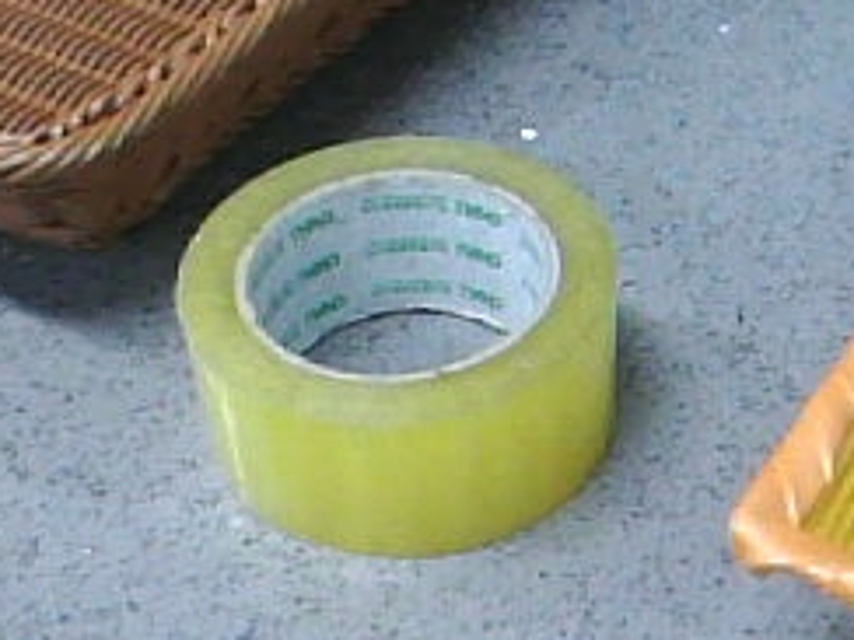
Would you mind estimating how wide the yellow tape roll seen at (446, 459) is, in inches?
Best guess: 4.1 in.
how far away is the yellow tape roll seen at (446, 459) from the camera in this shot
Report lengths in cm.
Its depth is about 41.0 cm.
